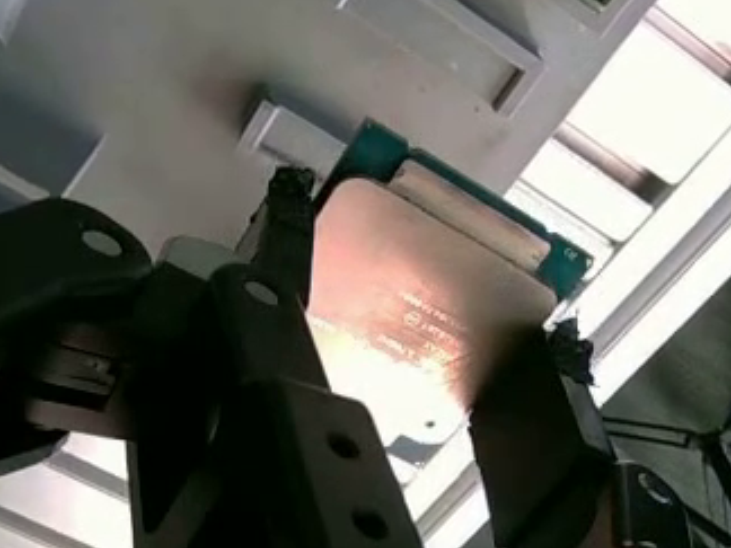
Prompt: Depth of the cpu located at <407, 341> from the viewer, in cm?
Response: Looks like 15.6 centimetres.

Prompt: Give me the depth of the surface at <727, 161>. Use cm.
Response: It's about 27.2 centimetres away.

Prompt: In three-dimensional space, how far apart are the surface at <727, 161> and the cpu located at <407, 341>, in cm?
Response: Approximately 15.9 centimetres.

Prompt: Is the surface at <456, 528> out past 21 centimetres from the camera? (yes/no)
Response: Yes

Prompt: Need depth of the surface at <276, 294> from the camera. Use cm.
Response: 11.3 centimetres, roughly.

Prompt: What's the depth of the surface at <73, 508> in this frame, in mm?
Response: The depth is 339 millimetres.

